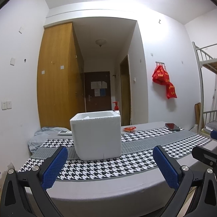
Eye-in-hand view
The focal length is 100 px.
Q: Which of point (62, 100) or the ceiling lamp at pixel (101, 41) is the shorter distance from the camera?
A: point (62, 100)
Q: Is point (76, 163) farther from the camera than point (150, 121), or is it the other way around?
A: point (150, 121)
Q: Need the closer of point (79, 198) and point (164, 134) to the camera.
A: point (79, 198)
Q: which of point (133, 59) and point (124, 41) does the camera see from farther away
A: point (124, 41)
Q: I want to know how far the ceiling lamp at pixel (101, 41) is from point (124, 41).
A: 0.64 m
